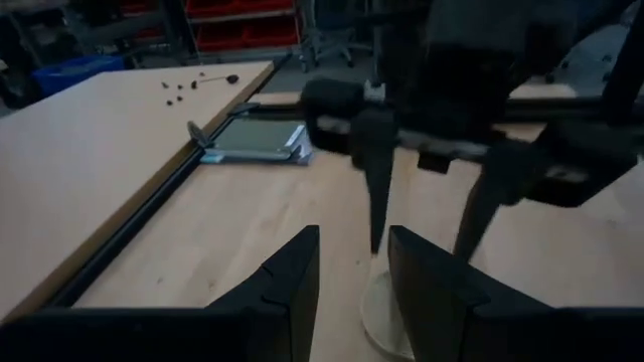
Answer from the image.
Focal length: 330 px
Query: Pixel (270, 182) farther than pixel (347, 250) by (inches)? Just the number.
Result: 5.4
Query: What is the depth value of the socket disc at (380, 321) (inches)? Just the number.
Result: 12.6
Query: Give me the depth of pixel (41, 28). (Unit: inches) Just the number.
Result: 113.0
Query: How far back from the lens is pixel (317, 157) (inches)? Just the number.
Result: 22.8
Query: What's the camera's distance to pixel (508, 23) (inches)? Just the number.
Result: 5.9
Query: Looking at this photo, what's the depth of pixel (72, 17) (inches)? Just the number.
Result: 105.3
